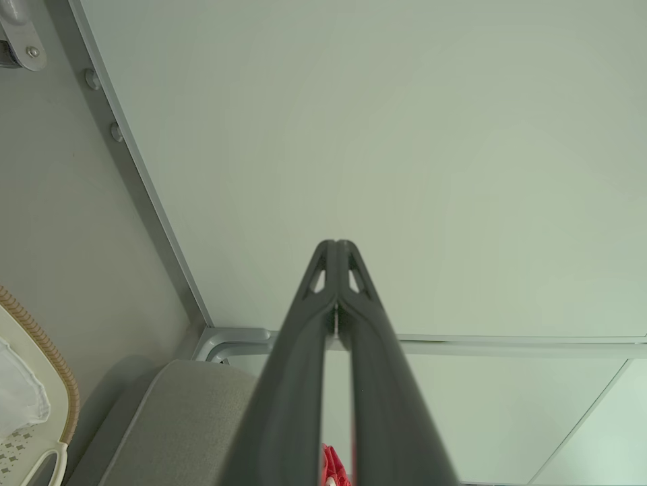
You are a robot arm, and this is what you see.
Question: So how far away from us is the point at (x=82, y=84) in this picture?
Answer: That's 23.0 inches.

Question: Distance of the point at (x=180, y=120) from the lens?
Answer: It's about 22.9 inches away.

Question: In this image, which is closer: the point at (x=44, y=214) or the point at (x=605, y=397)?
Answer: The point at (x=44, y=214), it seems.

Question: Estimate, in the real 3D scene, the distance from the point at (x=605, y=397) to the point at (x=80, y=424).
Answer: Best guess: 48.9 inches.

Question: quick q: the point at (x=249, y=282) under 79 inches from the cam?
Answer: Yes.

